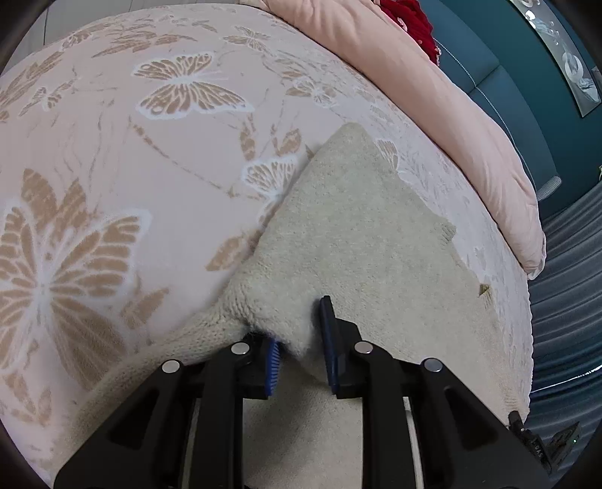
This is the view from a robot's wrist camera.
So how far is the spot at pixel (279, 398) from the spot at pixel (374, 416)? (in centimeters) Around 7.4 cm
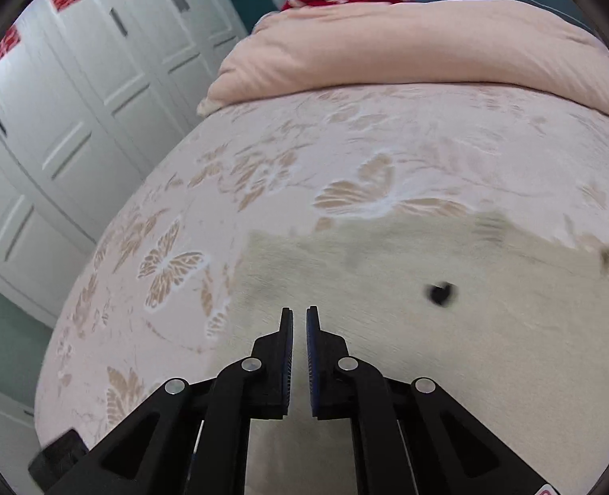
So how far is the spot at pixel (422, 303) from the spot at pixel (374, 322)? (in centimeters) Around 3.6 cm
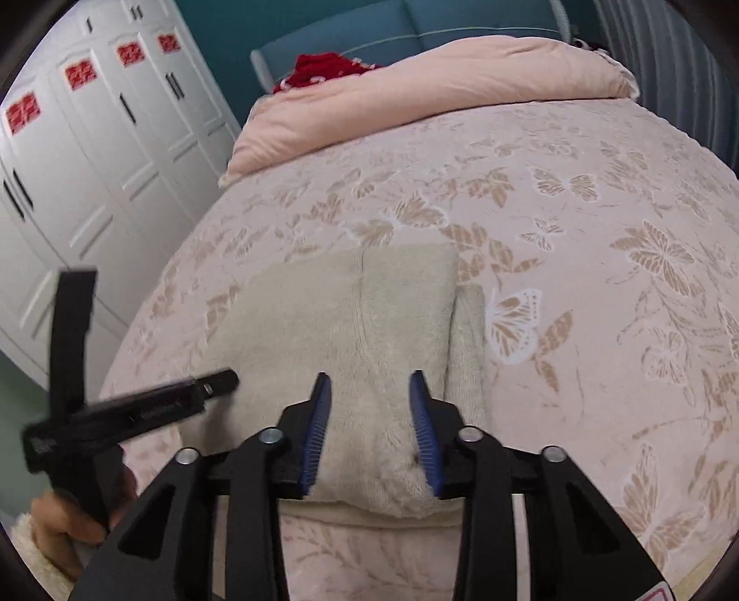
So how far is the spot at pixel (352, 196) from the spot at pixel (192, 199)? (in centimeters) Around 139.5 cm
